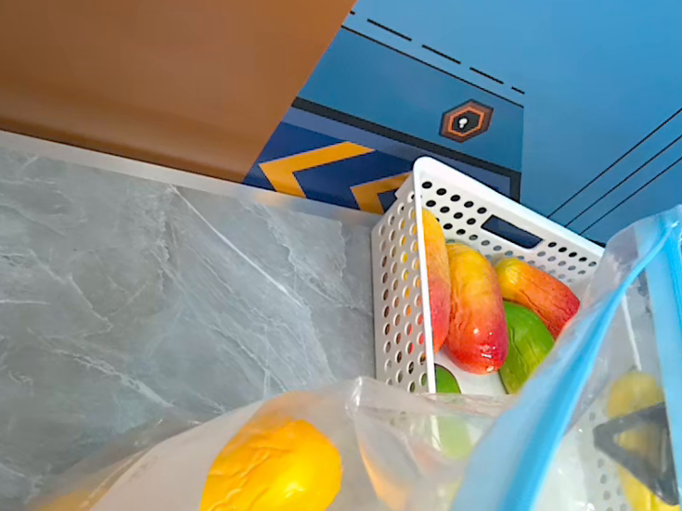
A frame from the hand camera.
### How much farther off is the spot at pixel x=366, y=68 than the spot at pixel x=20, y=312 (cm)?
roughly 7.3 cm

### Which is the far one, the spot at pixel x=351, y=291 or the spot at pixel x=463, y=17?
the spot at pixel x=351, y=291

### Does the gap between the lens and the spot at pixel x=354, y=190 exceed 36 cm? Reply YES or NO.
YES

